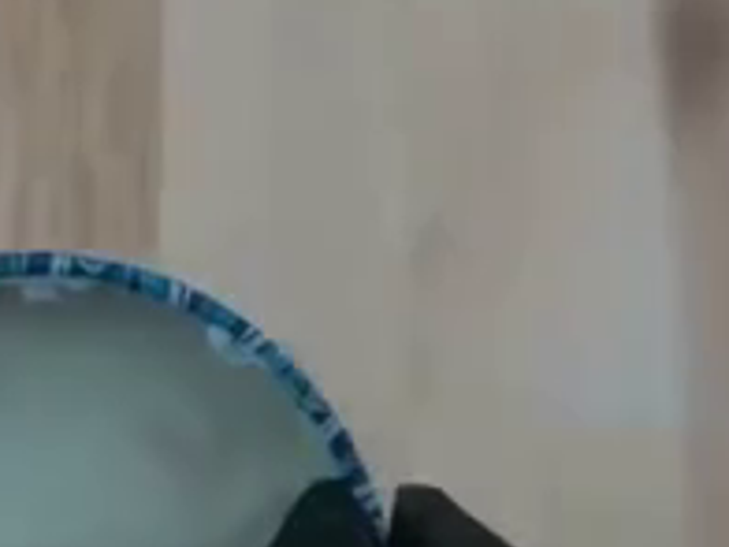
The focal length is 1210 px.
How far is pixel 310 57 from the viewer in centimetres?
21.8

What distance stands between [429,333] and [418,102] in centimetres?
4.1

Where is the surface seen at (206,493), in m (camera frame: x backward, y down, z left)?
(-0.114, 0.021, 0.015)

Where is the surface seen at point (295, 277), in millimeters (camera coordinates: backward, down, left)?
(-209, 1, 12)

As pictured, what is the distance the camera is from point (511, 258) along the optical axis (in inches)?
7.97

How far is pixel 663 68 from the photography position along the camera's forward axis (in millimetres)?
205

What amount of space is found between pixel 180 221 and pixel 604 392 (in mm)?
79

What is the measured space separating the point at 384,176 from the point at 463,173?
0.013 meters

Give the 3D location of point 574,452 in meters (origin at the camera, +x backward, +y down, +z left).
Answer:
(-0.193, 0.028, -0.033)

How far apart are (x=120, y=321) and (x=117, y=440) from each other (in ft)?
0.038

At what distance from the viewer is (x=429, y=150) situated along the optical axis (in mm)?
210

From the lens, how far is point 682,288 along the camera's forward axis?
0.196 m

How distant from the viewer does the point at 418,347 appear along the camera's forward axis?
20.1 cm

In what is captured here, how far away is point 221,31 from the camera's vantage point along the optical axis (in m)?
0.223

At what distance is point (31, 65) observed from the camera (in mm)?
229

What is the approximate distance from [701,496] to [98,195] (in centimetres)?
11.6

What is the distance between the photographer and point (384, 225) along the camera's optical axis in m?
0.208

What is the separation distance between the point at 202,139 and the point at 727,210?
90 mm
